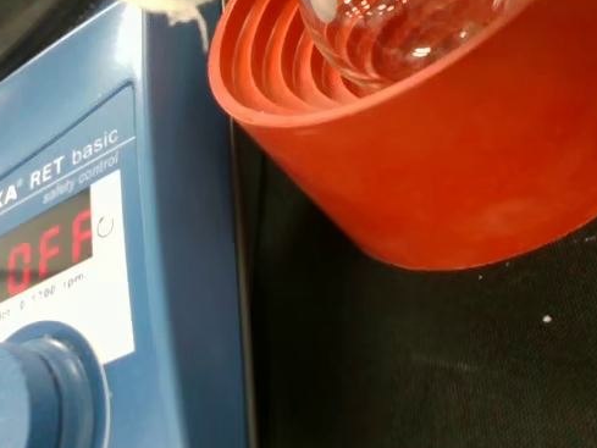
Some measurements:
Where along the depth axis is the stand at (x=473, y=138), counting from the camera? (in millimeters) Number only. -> 127
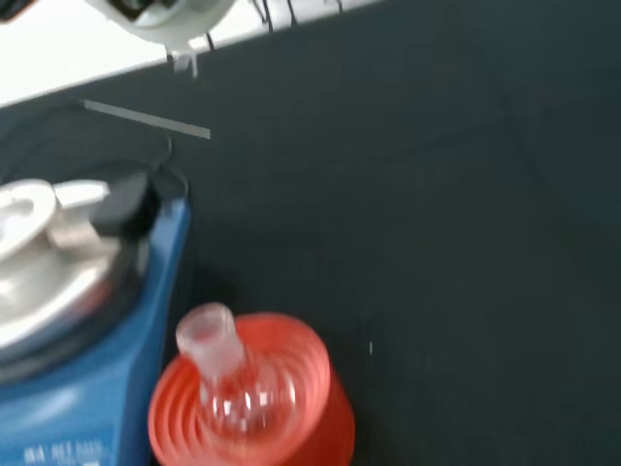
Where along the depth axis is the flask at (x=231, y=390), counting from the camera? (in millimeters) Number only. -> 281
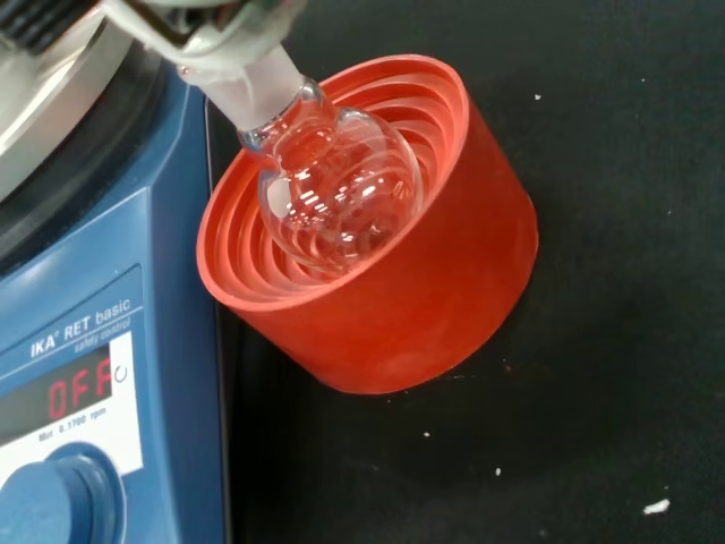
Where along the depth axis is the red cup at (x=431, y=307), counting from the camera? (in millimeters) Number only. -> 181
